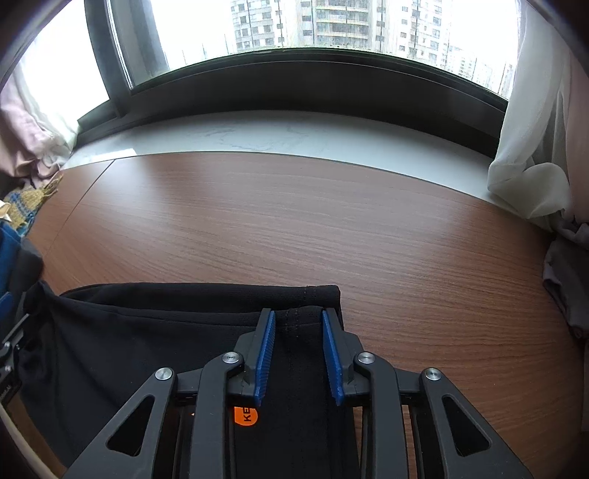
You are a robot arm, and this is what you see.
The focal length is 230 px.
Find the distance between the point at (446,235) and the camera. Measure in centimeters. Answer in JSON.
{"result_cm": 15.8}
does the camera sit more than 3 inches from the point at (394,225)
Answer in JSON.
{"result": true}
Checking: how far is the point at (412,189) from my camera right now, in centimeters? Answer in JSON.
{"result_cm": 18.9}
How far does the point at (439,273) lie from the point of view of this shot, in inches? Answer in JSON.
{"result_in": 5.6}
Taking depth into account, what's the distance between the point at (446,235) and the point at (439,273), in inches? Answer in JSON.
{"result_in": 1.5}
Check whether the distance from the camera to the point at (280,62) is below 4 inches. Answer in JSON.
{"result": false}
